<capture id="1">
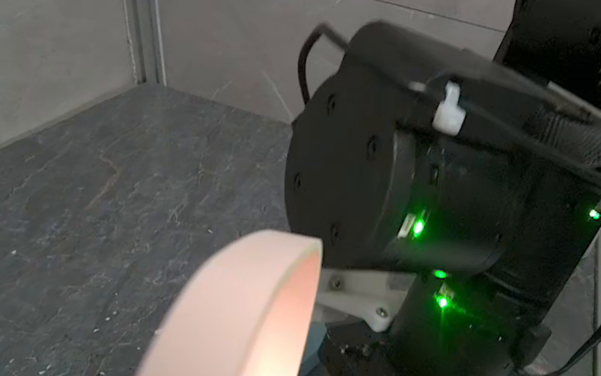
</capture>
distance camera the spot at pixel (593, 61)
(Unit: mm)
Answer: 163
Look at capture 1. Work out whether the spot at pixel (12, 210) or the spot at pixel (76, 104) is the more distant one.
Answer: spot at pixel (76, 104)
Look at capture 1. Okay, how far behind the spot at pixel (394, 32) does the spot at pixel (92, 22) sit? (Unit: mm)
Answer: 672
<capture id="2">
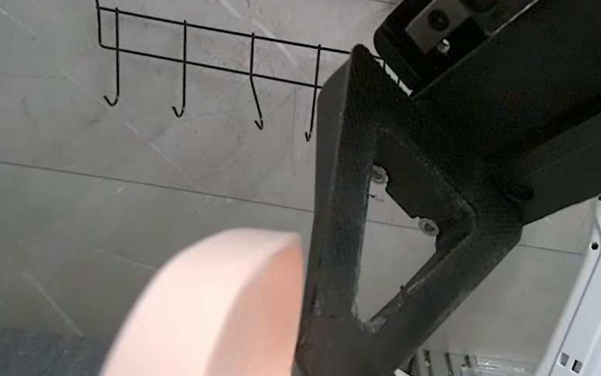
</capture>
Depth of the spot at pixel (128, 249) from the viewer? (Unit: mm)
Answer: 726
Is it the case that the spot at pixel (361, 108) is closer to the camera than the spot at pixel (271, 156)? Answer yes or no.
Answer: Yes
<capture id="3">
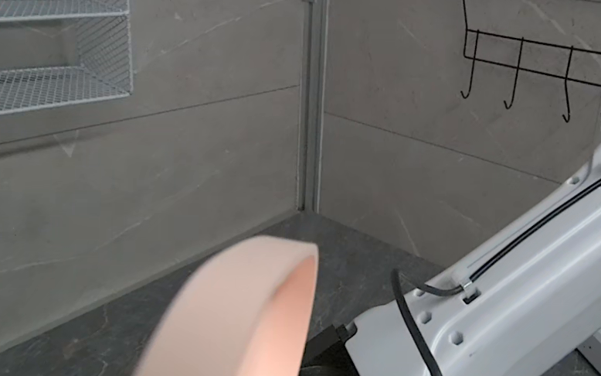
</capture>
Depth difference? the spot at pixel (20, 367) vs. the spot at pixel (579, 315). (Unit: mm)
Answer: 453
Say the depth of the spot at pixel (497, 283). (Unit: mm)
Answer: 217
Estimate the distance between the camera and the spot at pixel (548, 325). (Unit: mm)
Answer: 212
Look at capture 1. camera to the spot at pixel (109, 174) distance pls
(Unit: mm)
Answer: 664
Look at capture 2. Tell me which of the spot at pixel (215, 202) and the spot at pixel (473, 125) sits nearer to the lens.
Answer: spot at pixel (473, 125)
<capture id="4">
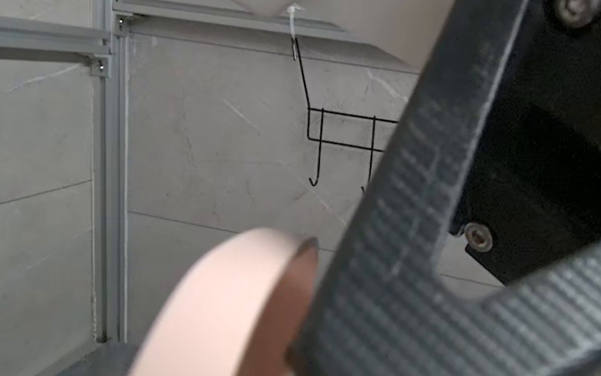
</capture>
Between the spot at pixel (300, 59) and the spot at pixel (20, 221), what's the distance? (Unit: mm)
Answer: 407
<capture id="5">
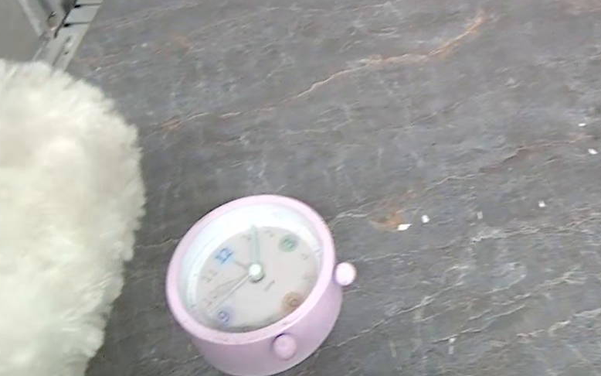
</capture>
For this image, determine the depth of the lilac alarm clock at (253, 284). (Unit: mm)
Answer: 274
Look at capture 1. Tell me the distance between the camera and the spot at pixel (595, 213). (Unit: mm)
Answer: 173
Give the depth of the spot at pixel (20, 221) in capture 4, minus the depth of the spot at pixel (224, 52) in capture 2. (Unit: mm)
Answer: 108
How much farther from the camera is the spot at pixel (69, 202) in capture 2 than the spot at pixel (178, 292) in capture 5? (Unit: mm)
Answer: 448
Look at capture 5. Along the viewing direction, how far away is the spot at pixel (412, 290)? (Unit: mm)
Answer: 280
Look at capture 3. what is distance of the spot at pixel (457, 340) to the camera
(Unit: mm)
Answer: 212
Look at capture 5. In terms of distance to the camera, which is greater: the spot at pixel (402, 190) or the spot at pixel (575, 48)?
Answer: spot at pixel (575, 48)
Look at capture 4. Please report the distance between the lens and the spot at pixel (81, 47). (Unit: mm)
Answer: 759
